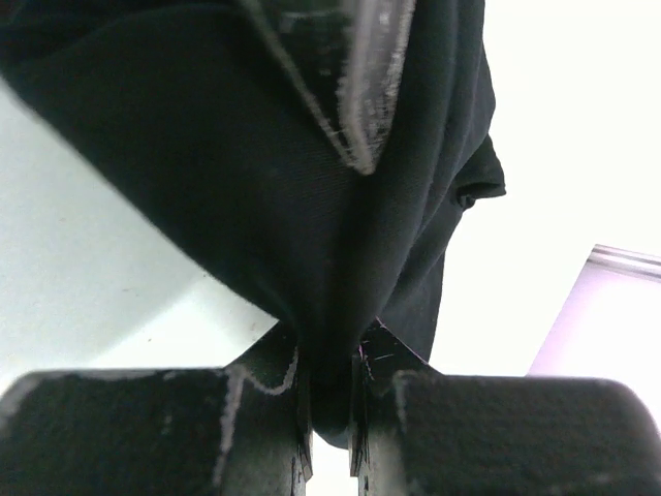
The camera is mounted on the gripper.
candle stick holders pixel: no candle stick holders visible
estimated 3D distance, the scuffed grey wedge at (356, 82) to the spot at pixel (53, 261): 12 cm
